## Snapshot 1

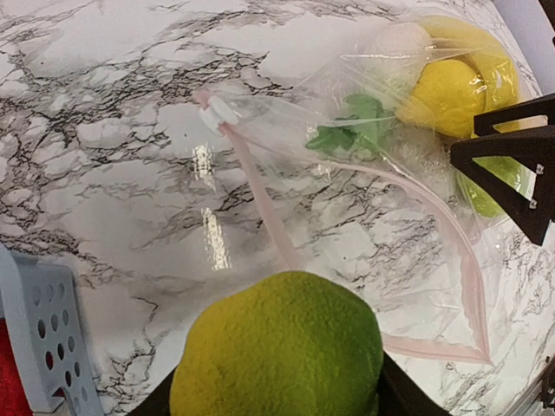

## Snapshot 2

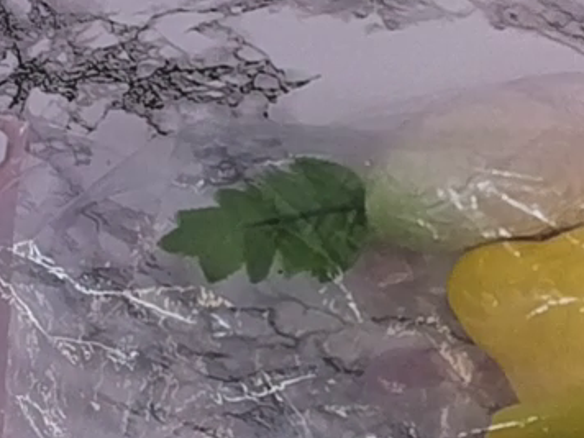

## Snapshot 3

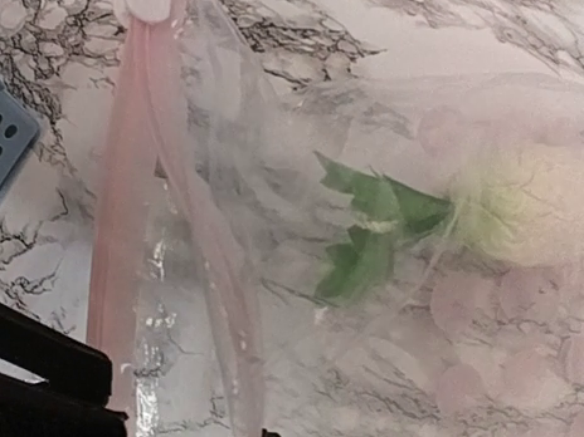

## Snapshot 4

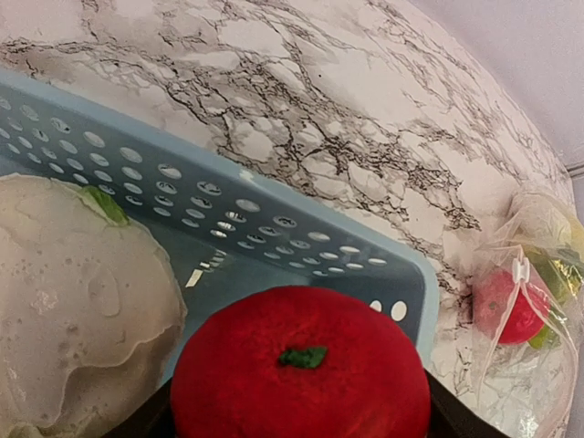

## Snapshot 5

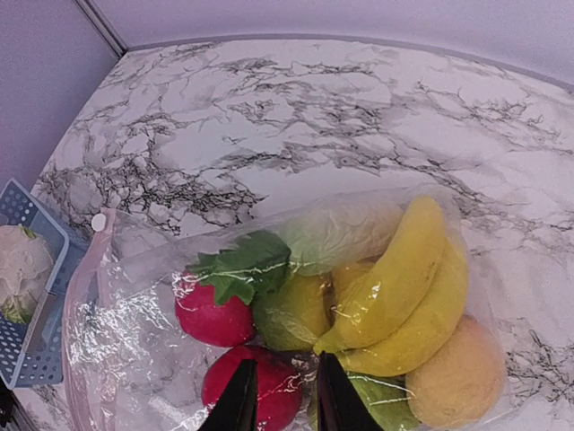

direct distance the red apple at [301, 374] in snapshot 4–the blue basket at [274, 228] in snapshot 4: 7 centimeters.
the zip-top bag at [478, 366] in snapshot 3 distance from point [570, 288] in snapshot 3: 7 centimeters.
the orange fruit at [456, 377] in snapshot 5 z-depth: 15 centimeters.
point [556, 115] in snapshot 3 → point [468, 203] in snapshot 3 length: 9 centimeters.
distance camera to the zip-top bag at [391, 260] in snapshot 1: 21 centimeters.
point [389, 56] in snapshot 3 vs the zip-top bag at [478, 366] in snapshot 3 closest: The zip-top bag at [478, 366] in snapshot 3.
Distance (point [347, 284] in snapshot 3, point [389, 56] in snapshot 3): 13 centimeters.
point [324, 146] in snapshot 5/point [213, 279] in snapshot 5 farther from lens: Point [324, 146] in snapshot 5.
